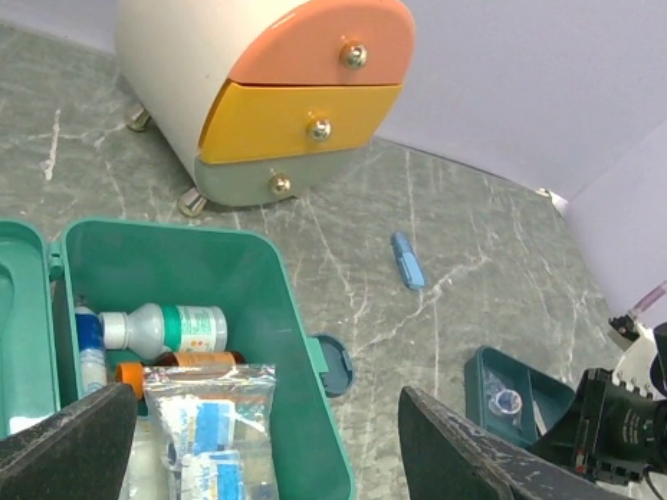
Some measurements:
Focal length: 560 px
Prompt: Does the TCP fall short of the lid near (x=338, y=377) after 23 centimetres along its heading?
Response: Nope.

Prompt: Camera view: the white bottle near (x=155, y=329) left or right of the gripper?
Response: Left.

Prompt: need to line the fingers up with the lid near (x=338, y=377), which way, left or right?
Response: Right.

Prompt: Figure out the distance from the fingertips to the brown bottle near (x=127, y=369). (in cm)
Response: Approximately 29.0 centimetres.

Prompt: Along the gripper's pointing direction, how far is the fingertip plane from the white bottle near (x=155, y=329), in cm?
Response: Approximately 19.9 centimetres.

